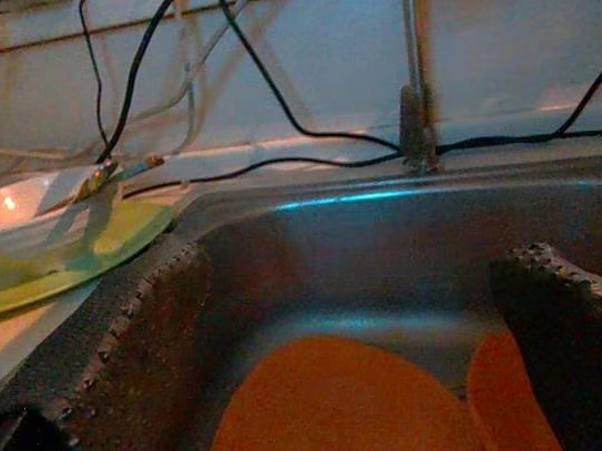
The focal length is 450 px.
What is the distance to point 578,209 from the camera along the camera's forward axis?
396 millimetres

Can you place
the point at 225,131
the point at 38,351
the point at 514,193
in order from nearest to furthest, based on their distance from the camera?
the point at 38,351
the point at 514,193
the point at 225,131

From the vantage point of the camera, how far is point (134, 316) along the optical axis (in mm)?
70

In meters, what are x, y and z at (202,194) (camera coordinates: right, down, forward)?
(-0.115, -0.037, 0.532)

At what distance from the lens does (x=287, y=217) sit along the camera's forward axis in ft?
1.552

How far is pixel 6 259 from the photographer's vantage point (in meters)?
0.375

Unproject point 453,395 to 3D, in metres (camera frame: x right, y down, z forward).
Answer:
(0.139, 0.153, 0.399)

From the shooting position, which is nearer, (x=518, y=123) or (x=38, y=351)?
(x=38, y=351)

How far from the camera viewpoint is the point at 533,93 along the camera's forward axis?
464mm

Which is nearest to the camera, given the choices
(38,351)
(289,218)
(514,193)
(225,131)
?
(38,351)

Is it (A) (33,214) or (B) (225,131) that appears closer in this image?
(A) (33,214)

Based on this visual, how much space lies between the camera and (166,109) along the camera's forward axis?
540 mm

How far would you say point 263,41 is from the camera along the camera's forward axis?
1.581ft

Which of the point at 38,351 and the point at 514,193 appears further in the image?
the point at 514,193

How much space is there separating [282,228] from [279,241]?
14 mm

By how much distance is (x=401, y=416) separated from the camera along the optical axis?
0.389 metres

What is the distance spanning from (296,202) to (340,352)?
0.164 m

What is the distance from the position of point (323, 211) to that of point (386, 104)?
0.144 metres

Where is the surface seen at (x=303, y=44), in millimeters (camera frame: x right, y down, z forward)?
(3, -195, 477)

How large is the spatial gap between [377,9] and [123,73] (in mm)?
301

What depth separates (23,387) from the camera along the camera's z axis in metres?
0.058

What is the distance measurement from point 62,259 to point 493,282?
392 millimetres

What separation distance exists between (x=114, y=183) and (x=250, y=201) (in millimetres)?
156
